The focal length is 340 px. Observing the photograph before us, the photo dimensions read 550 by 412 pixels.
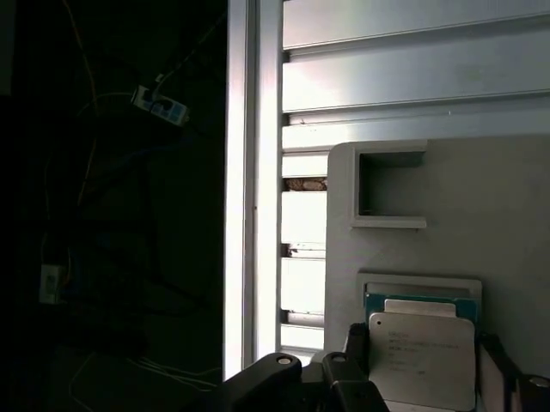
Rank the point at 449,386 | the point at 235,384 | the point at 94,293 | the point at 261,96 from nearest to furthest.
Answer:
the point at 235,384 < the point at 449,386 < the point at 261,96 < the point at 94,293

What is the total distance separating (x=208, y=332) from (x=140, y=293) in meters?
0.288

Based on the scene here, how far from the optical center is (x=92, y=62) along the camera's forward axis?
1287 mm

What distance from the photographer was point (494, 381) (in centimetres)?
13.2

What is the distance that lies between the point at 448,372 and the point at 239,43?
203mm

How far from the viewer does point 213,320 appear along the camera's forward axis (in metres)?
1.049

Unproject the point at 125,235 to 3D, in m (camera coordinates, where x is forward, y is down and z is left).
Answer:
(1.190, 0.081, 0.517)

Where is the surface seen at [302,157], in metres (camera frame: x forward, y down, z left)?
(0.189, -0.031, -0.016)

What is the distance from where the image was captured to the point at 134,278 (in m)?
1.168

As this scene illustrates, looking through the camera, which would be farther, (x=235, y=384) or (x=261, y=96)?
(x=261, y=96)

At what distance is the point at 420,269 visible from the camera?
166 millimetres

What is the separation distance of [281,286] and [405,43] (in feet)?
0.469

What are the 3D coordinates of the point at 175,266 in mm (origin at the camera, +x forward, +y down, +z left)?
(1108, 176, 318)

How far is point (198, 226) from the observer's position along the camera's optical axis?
1083 millimetres

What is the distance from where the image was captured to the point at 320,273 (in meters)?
0.185

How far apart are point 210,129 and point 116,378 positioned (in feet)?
3.023

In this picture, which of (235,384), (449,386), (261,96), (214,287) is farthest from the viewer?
(214,287)

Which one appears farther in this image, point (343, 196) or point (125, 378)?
point (125, 378)

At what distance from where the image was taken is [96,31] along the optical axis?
50.44 inches

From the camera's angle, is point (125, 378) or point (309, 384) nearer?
point (309, 384)

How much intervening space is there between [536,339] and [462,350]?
33mm

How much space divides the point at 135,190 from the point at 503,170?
1185 mm

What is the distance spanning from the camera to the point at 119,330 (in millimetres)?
1185
